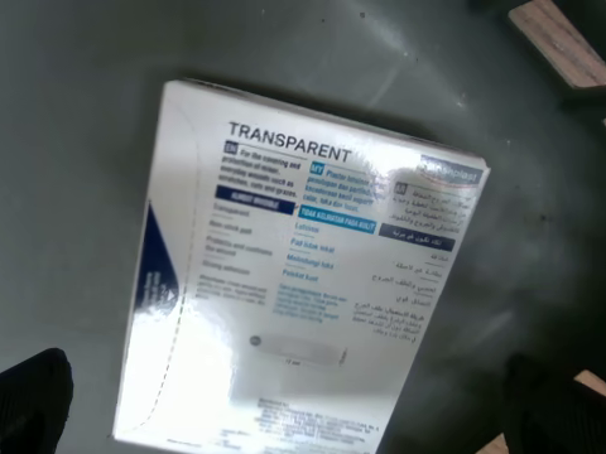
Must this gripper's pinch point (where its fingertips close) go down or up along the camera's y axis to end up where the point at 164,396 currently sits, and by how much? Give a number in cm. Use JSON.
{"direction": "down", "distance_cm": 1.8}

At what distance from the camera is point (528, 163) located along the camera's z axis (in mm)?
125

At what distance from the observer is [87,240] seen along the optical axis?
0.125 m

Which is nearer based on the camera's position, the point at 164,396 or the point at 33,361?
the point at 33,361

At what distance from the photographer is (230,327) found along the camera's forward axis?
0.382 ft

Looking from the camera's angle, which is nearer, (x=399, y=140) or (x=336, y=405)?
(x=399, y=140)

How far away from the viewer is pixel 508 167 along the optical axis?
0.125 meters

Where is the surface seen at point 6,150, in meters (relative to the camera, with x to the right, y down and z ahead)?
(-0.087, -0.022, 0.114)

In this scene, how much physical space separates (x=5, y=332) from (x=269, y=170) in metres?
0.110

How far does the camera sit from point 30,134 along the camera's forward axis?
0.113 meters

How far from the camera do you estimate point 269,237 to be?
10.9 centimetres

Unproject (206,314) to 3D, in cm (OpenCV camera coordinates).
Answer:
(-2.7, 2.5, 11.5)

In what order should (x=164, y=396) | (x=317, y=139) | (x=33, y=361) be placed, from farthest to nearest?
(x=164, y=396) → (x=317, y=139) → (x=33, y=361)

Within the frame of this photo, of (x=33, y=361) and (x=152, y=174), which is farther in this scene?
(x=152, y=174)

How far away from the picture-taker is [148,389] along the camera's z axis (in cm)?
12.2

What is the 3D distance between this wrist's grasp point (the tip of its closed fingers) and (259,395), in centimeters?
3.5

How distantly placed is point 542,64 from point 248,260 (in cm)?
9.7

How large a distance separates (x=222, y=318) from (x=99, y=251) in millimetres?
47

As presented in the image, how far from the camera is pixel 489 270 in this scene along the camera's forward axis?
13.5cm

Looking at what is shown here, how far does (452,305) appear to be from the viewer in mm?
139

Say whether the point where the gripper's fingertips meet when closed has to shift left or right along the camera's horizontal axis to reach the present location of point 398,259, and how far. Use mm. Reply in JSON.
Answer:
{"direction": "right", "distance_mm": 32}

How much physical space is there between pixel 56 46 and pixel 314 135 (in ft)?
0.246

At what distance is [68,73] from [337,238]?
87 millimetres

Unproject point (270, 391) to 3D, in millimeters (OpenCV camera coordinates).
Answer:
(-10, 50, 124)

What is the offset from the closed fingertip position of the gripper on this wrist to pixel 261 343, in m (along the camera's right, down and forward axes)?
(-0.006, 0.000, 0.024)

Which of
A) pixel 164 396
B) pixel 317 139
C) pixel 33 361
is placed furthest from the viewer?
pixel 164 396

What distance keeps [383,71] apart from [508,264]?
7.3 centimetres
